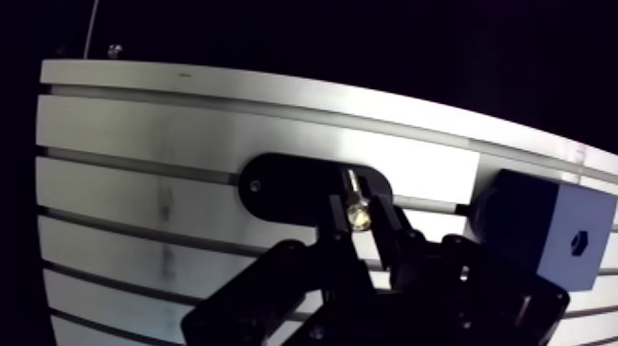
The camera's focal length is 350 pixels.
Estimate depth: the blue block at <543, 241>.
Approximately 182mm.
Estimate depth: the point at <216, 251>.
Approximately 247mm.
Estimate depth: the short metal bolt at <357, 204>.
Approximately 174mm.
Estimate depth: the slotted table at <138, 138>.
Approximately 231mm.
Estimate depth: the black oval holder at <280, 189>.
Approximately 226mm.
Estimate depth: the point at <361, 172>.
Approximately 233mm.
